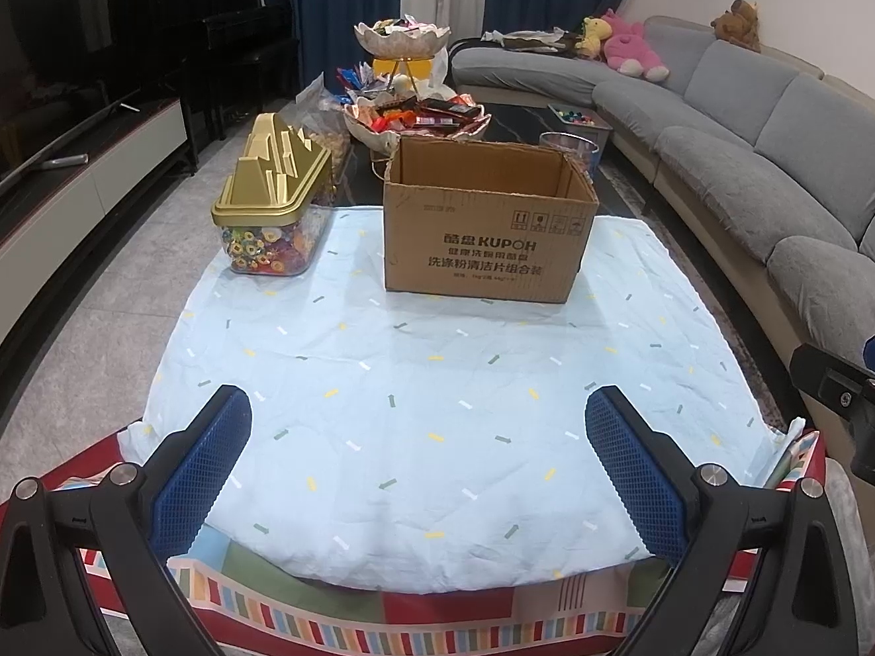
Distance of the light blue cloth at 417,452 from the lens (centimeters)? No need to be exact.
34 centimeters

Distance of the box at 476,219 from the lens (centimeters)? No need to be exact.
43 centimeters

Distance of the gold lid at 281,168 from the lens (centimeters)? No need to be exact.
49 centimeters

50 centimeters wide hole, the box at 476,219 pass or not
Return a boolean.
true

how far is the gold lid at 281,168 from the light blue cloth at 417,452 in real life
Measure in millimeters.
373 millimeters

